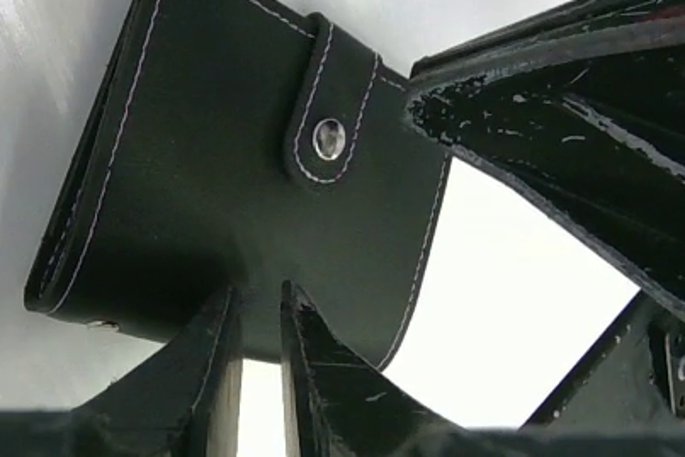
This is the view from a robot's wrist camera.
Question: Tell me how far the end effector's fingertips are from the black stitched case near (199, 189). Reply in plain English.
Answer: From the fingertips, the distance to the black stitched case near (199, 189) comes to 1.1 inches.

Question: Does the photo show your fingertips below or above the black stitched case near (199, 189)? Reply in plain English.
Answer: In the photo, the fingertips are below the black stitched case near (199, 189).

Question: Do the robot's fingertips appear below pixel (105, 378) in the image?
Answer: No.

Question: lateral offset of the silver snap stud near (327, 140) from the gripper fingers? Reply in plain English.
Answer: The TCP must translate sideways to align with the silver snap stud near (327, 140), by 0.6 inches to the right.

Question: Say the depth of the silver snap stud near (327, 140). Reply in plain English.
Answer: The silver snap stud near (327, 140) has a depth from the camera of 6.2 inches.

